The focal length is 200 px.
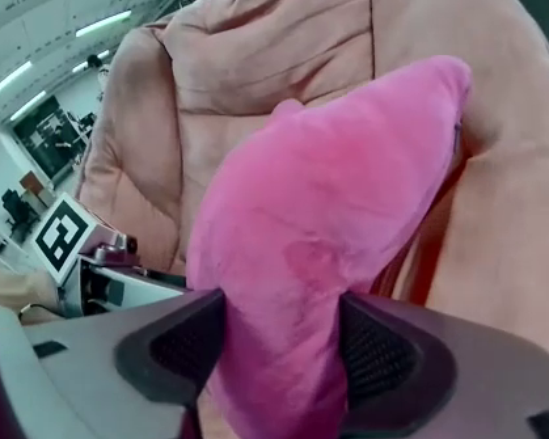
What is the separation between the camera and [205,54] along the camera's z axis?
0.783ft

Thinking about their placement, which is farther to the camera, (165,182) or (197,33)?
(165,182)

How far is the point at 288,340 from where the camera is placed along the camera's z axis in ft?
0.236

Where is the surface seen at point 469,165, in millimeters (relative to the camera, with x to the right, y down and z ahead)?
(121, -30, 87)

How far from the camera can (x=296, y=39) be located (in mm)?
192

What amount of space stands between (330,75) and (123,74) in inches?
15.03

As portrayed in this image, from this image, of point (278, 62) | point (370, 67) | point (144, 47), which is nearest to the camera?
point (370, 67)

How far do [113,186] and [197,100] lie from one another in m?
0.214

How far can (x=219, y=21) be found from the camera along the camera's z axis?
20.4 centimetres

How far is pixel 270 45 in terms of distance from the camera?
20.4cm

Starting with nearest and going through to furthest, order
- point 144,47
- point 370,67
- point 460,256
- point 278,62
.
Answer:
point 460,256
point 370,67
point 278,62
point 144,47

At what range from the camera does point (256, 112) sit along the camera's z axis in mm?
291

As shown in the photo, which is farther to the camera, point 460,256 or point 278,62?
point 278,62

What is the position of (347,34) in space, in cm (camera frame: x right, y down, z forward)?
(9.0, -22.9, 17.5)

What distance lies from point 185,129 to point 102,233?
0.779 ft

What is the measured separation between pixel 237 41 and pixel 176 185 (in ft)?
0.877

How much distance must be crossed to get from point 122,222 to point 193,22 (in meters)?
0.359

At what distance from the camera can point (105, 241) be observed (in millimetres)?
181

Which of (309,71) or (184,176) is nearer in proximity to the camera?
(309,71)

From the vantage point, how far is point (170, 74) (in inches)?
11.79

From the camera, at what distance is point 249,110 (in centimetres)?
29.2

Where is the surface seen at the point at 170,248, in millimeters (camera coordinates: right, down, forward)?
(-200, 58, 362)

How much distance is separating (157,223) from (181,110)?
0.713 ft
